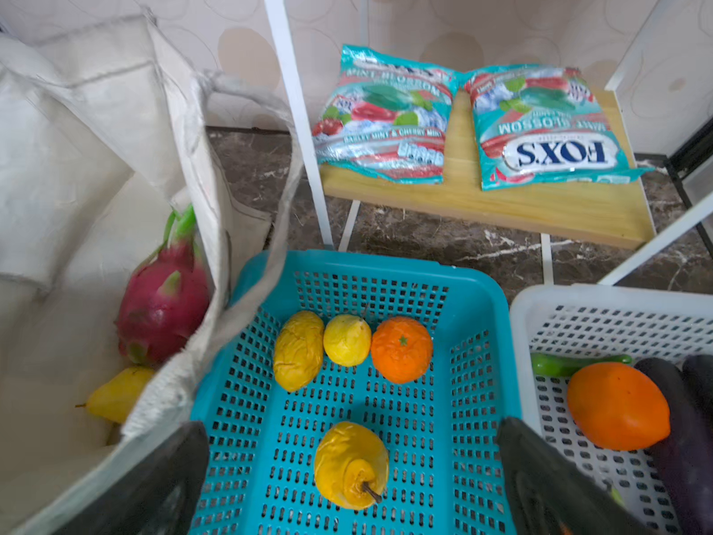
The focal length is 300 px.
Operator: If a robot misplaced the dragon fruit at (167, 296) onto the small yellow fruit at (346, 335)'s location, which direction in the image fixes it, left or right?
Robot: left
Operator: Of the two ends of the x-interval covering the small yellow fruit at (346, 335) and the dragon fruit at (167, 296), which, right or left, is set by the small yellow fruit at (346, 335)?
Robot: right
